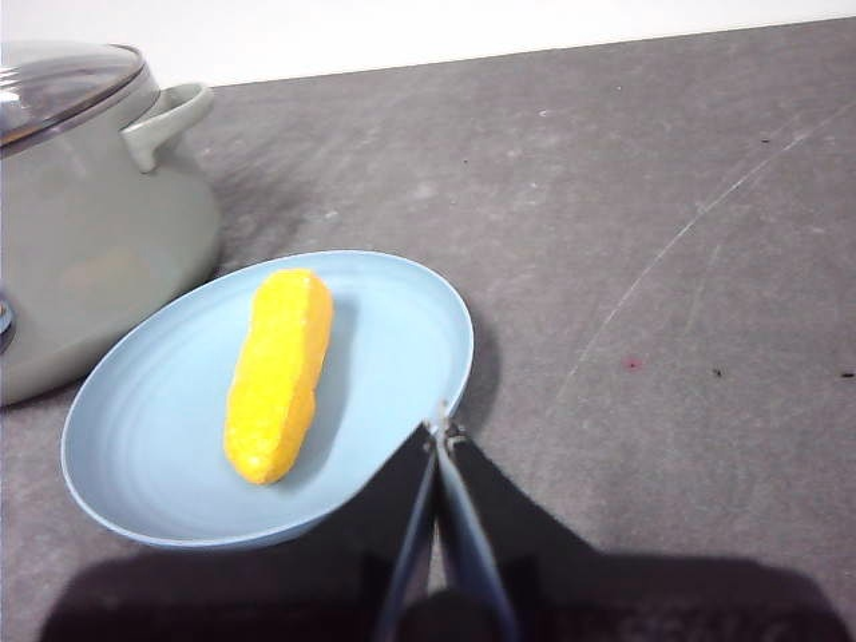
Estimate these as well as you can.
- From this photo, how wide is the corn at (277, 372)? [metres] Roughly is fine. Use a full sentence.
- The physical width of the corn at (277, 372) comes out to 0.04 m.
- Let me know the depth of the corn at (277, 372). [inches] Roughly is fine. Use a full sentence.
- Relative to the camera, the corn at (277, 372) sits at a depth of 11 in.
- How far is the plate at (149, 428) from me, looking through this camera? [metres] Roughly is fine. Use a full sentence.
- The plate at (149, 428) lies at roughly 0.30 m from the camera.
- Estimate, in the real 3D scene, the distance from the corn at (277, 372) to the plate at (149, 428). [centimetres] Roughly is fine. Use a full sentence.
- The actual distance between the corn at (277, 372) and the plate at (149, 428) is close to 8 cm.
